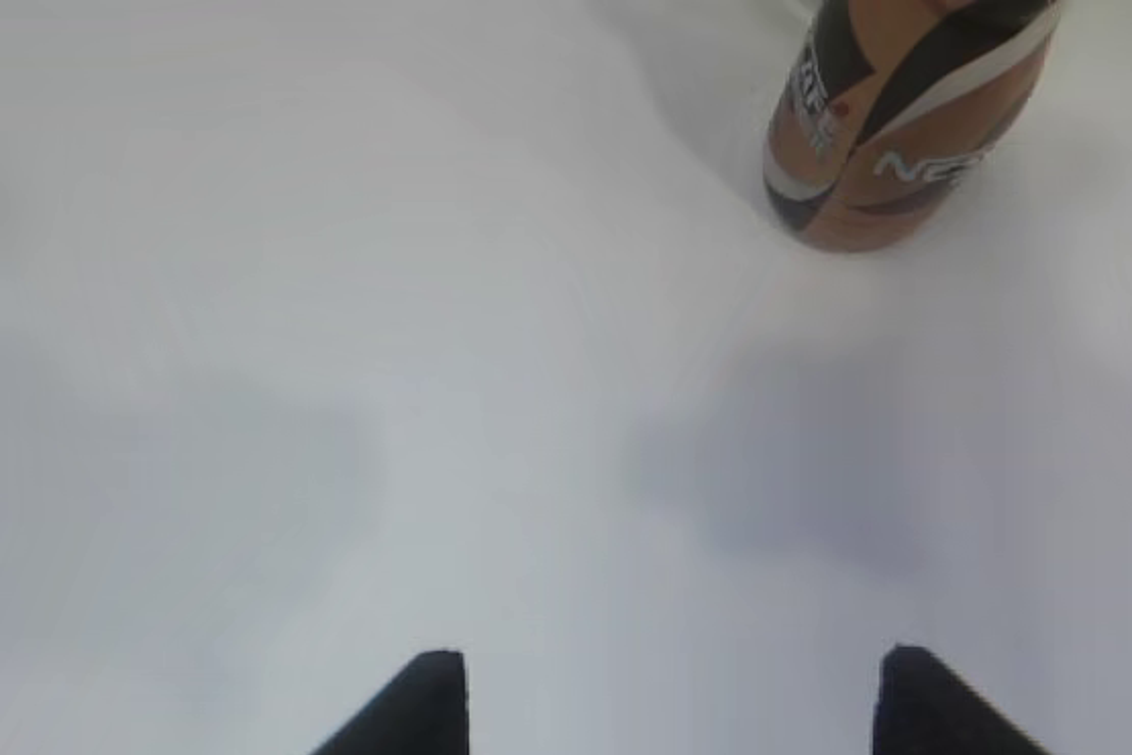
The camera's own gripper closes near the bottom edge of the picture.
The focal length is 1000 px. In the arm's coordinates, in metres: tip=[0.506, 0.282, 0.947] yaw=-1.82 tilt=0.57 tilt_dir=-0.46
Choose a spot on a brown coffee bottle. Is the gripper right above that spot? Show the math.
Brown coffee bottle: pixel (904, 90)
Where the gripper would land: (583, 679)
Error right in the picture ≈ 0.067 m
Error up in the picture ≈ 0.138 m
Picture right, in the arm's axes = (cos(yaw), sin(yaw)) = (cos(-1.82), sin(-1.82)) = (-0.247, -0.969)
Picture up, in the arm's axes = (-sin(yaw), cos(yaw)) = (0.969, -0.247)
Move = error right × picture right + error up × picture up = 0.067 × (-0.247, -0.969) + 0.138 × (0.969, -0.247) = (0.117, -0.099) m
Target = tip + move = (0.506, 0.282) + (0.117, -0.099) = (0.623, 0.183) m
Distance to move = √(0.117² + (-0.099)²) = 0.153 m
Lined up (within 0.02 m)? 0.153 ≥ 0.02, so no
